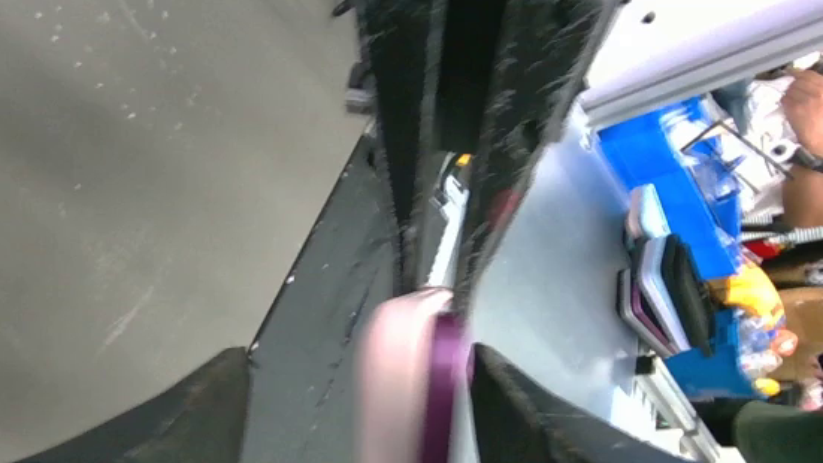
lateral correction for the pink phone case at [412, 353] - Right.
